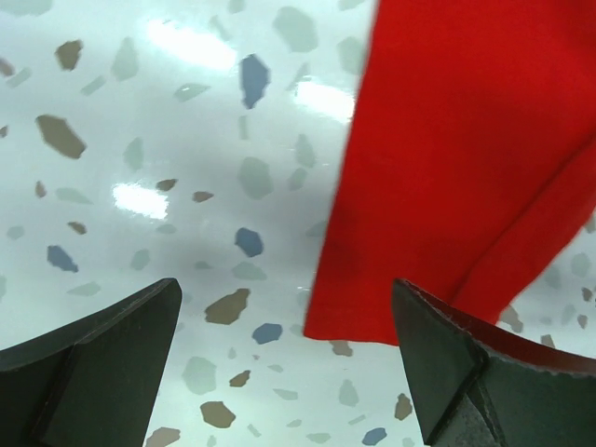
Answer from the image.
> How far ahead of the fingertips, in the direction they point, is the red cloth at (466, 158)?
6.2 centimetres
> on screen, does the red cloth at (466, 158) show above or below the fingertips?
above
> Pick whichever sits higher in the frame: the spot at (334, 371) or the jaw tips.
the jaw tips
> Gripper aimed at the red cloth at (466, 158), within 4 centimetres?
nope
